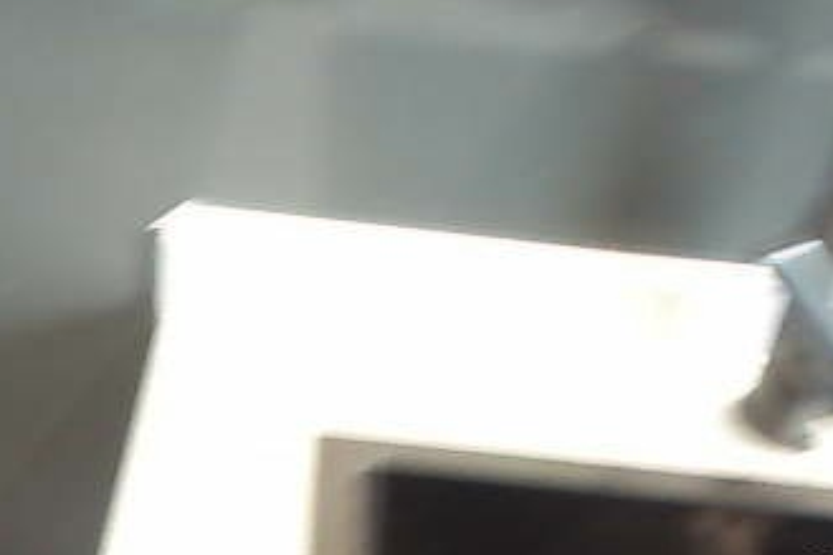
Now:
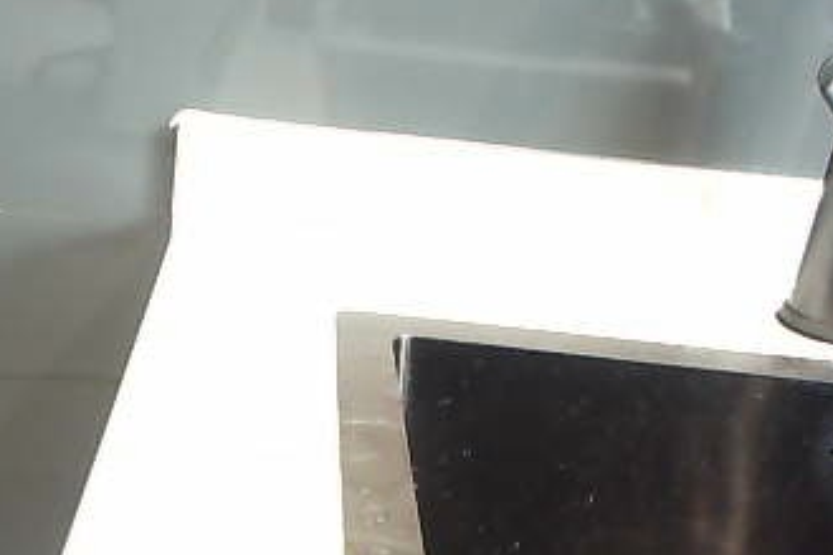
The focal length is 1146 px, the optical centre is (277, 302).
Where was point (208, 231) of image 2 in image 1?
[198, 326]
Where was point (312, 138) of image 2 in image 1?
[296, 230]
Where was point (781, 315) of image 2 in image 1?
[737, 405]
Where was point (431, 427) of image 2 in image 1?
[397, 543]
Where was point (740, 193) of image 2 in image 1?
[707, 282]
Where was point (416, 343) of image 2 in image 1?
[382, 477]
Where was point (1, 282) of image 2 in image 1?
[9, 351]
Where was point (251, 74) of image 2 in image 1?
[237, 170]
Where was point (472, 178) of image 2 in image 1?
[449, 267]
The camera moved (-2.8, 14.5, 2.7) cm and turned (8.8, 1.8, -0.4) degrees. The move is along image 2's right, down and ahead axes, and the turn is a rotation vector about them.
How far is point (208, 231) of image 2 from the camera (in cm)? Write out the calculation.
Match in image 1: (198, 326)
Lens distortion: small
Corrected for the turn = (198, 326) rotated by (-8.8, -1.8, 0.4) degrees = (159, 504)
Parallax in y = 504 − 231 = 273 px
Pixels from centre = 504 − 302 = 202 px
Depth = (focal length × move down − pixels from centre × move ahead) / parallax = (1146 × 14.5 − 202 × 2.7) / 273 = (16617 − 545.4) / 273 = 16071.6 / 273 = 58.9 cm
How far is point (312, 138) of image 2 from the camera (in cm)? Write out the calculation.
Match in image 1: (296, 230)
Lens distortion: small
Corrected for the turn = (296, 230) rotated by (-8.8, -1.8, 0.4) degrees = (260, 406)
Parallax in y = 406 − 138 = 268 px
Pixels from centre = 406 − 302 = 104 px
Depth = (focal length × move down − pixels from centre × move ahead) / parallax = (1146 × 14.5 − 104 × 2.7) / 268 = (16617 − 280.8) / 268 = 16336.2 / 268 = 61.0 cm
